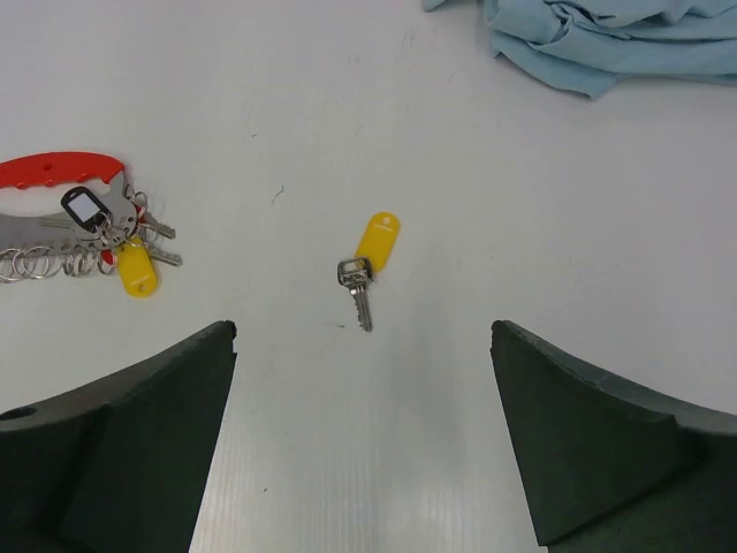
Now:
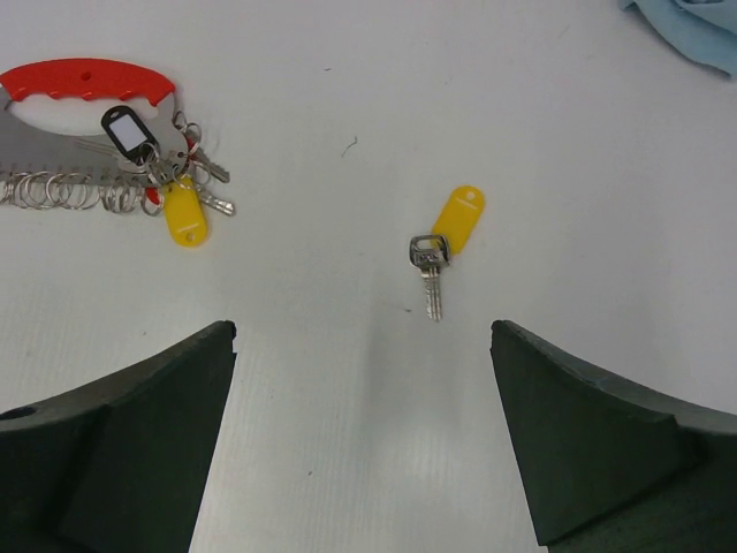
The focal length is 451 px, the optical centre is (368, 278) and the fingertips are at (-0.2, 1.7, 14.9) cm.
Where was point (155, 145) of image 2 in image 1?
[107, 214]
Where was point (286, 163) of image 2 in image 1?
[223, 215]
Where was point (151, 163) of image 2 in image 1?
[104, 229]
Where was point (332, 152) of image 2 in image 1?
[262, 202]
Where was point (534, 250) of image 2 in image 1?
[448, 258]
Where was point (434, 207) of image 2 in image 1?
[356, 234]
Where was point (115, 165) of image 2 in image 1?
[73, 235]
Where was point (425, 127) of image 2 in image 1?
[341, 170]
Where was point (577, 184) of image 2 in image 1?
[478, 198]
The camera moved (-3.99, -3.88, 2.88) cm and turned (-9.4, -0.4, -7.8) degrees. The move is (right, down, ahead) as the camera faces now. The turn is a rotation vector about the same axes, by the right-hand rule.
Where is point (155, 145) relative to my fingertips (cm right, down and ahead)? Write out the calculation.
Match in image 1: (107, 214)
Lens distortion: small
With the camera's turn undone = (107, 214) rotated by (9.4, 0.4, 7.8) degrees = (116, 100)
Disparity in y = 100 - 145 = -45 px
Pixels from centre = 100 - 278 = -178 px
Depth = (focal length · move down - pixels from centre · move ahead) / disparity = (451 · (-3.88) - (-178) · 2.88) / (-45) = (-1749.88 - (-512.64)) / (-45) = -1237.24 / (-45) = 27.5 cm
Right of the camera ≈ -13.2 cm
Down from the camera ≈ -8.2 cm
Offset = (right, down, depth) - fingertips = (-13.2, -8.2, 27.5) - (-0.2, 1.7, 14.9) = (-13.0, -9.9, 12.6) cm
Is that point where the fingertips would close? no
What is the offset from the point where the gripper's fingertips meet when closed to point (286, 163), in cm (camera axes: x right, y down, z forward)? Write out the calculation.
Match in image 1: (223, 215)
Lens distortion: small
With the camera's turn undone = (223, 215) rotated by (9.4, 0.4, 7.8) degrees = (236, 118)
Disparity in x = 236 - 286 = -50 px
Pixels from centre = 236 - 368 = -132 px
Depth = (focal length · move right - pixels from centre · move ahead) / disparity = (451 · (-3.99) - (-132) · 2.88) / (-50) = (-1799.49 - (-380.16)) / (-50) = -1419.33 / (-50) = 28.4 cm
Right of the camera = (x - centre x) · depth / focal length = (286 - 368) · 28.4 / 451 = -5.2 cm
Down from the camera = (y - centre y) · depth / focal length = (163 - 278) · 28.4 / 451 = -7.2 cm
Offset = (right, down, depth) - fingertips = (-5.2, -7.2, 28.4) - (-0.2, 1.7, 14.9) = (-5.0, -8.9, 13.5) cm
Is that point where the fingertips would close? no
